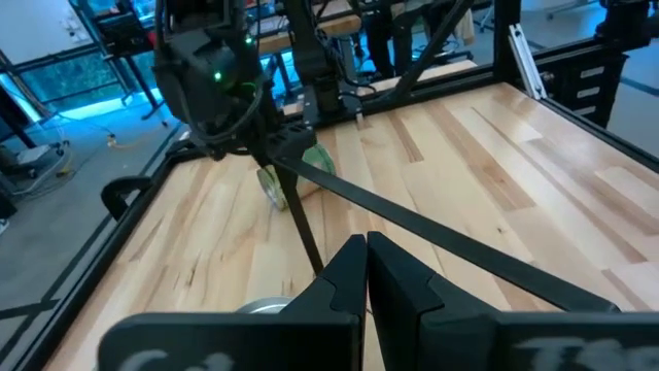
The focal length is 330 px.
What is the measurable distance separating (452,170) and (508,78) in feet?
1.089

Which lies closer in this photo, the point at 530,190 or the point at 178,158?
the point at 530,190

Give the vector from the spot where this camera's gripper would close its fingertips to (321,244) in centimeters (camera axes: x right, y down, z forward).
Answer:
(-2.4, 5.1, 31.2)

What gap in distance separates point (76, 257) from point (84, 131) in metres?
3.025

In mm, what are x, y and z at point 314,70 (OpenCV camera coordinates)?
(-35, -225, 634)

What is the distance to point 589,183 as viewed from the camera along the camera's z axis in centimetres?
39.8

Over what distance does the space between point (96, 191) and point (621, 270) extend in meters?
3.429

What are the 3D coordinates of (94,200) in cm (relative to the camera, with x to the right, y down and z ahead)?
(-195.4, 9.4, 270.6)

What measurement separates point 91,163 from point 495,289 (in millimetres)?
4080

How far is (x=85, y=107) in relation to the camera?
4561mm

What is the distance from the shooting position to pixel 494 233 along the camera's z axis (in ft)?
1.216

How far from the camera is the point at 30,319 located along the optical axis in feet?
5.633

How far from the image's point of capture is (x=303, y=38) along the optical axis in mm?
601

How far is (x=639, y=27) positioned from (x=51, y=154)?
15.004ft

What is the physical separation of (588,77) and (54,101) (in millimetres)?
5767

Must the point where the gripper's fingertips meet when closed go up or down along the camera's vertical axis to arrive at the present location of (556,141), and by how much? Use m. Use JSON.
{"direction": "up", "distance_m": 0.088}

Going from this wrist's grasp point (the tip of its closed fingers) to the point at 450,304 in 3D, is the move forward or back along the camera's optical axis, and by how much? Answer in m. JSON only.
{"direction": "back", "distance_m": 0.049}

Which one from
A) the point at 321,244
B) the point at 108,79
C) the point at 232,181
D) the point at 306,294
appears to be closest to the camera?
the point at 306,294

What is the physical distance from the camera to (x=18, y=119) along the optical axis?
3871 millimetres

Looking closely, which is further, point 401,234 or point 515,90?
point 515,90

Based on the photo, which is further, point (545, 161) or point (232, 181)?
point (232, 181)

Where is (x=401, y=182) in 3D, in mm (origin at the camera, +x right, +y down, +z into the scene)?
(100, -9, 490)

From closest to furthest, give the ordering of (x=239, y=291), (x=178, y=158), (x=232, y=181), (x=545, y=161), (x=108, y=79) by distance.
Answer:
1. (x=239, y=291)
2. (x=545, y=161)
3. (x=232, y=181)
4. (x=178, y=158)
5. (x=108, y=79)

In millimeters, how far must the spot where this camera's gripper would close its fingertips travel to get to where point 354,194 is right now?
75

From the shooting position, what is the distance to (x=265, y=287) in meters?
0.387

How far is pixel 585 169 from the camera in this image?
420 millimetres

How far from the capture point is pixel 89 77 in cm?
436.1
